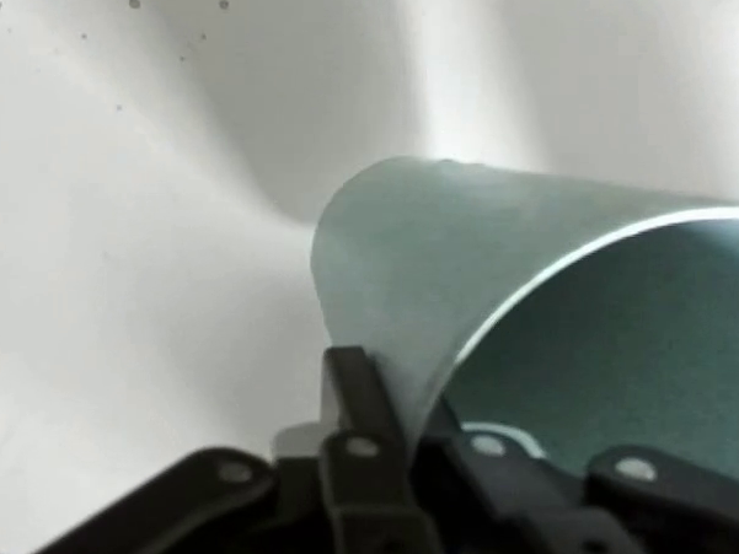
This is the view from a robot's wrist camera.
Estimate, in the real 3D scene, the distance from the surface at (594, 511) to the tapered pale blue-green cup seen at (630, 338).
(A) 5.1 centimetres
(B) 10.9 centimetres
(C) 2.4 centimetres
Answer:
B
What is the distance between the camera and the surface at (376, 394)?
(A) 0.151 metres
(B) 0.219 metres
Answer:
A
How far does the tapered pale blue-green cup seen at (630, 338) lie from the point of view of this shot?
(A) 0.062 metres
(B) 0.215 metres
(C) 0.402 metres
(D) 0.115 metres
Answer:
B
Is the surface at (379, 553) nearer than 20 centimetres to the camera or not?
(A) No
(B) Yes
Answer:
B
